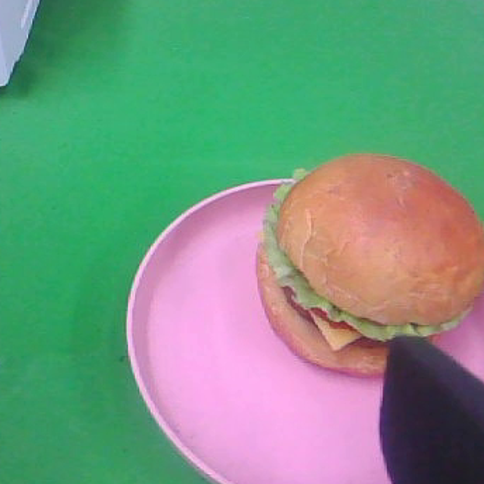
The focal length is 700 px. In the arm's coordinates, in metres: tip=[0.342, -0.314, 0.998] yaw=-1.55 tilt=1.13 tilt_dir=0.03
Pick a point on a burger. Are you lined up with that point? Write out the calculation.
Burger: pixel (373, 260)
Spot straight below the gripper: below the picture
Offset right in the picture ≈ 0.092 m
Offset up in the picture ≈ 0.142 m
Picture right, in the arm's axes = (cos(yaw), sin(yaw)) = (cos(-1.55), sin(-1.55)) = (0.021, -1.000)
Picture up, in the arm's axes = (-sin(yaw), cos(yaw)) = (1.000, 0.021)
Move = offset right · picture right + offset up · picture up = 0.092 · (0.021, -1.000) + 0.142 · (1.000, 0.021) = (0.144, -0.089) m
Target = tip + move = (0.342, -0.314) + (0.144, -0.089) = (0.486, -0.403) m
Length of the move = √(0.144² + (-0.089)²) = 0.169 m
Lined up (within 0.02 m)? 0.169 ≥ 0.02, so no
